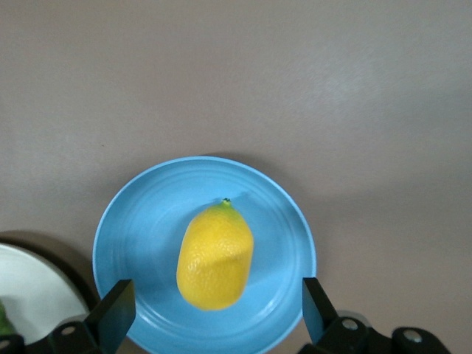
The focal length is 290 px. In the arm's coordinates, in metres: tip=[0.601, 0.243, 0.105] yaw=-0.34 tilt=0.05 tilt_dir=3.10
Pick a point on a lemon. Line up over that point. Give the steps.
Lemon: pixel (214, 265)
Going straight down, the gripper lands at: (225, 250)
Gap right in the image ≈ -0.008 m
Gap up in the image ≈ -0.010 m
Image right, in the arm's axes = (cos(yaw), sin(yaw)) = (cos(-0.34), sin(-0.34)) = (0.943, -0.333)
Image up, in the arm's axes = (-sin(yaw), cos(yaw)) = (0.333, 0.943)
Move = gap right × image right + gap up × image up = -0.008 × (0.943, -0.333) + (-0.010) × (0.333, 0.943) = (-0.011, -0.007) m
Target = tip + move = (0.601, 0.243) + (-0.011, -0.007) = (0.590, 0.236) m
Length of the move = √((-0.011)² + (-0.007)²) = 0.013 m
Lined up before moving (within 0.02 m)? 0.013 < 0.02, so yes
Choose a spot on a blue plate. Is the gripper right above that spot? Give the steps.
Blue plate: pixel (144, 221)
Going straight down, the gripper lands at: (225, 250)
Gap right in the image ≈ -0.077 m
Gap up in the image ≈ 0.009 m
Image right, in the arm's axes = (cos(yaw), sin(yaw)) = (cos(-0.34), sin(-0.34)) = (0.943, -0.333)
Image up, in the arm's axes = (-sin(yaw), cos(yaw)) = (0.333, 0.943)
Move = gap right × image right + gap up × image up = -0.077 × (0.943, -0.333) + 0.009 × (0.333, 0.943) = (-0.070, 0.034) m
Target = tip + move = (0.601, 0.243) + (-0.070, 0.034) = (0.531, 0.277) m
Length of the move = √((-0.070)² + 0.034²) = 0.078 m
Lined up (within 0.02 m)? 0.078 ≥ 0.02, so no
